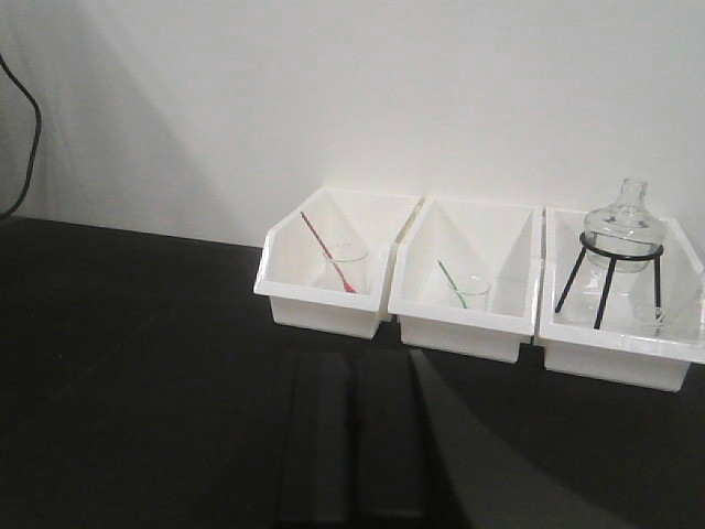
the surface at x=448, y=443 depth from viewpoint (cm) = 8
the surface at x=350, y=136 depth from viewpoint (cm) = 76
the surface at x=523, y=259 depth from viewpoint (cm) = 67
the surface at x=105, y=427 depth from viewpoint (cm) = 51
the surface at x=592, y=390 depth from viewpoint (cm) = 55
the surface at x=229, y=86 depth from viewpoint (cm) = 78
